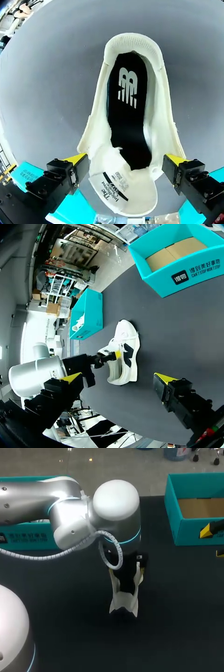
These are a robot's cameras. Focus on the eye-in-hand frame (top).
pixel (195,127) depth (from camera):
0.168 meters.
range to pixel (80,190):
0.302 meters.
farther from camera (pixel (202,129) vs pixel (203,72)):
Pixel (202,129).
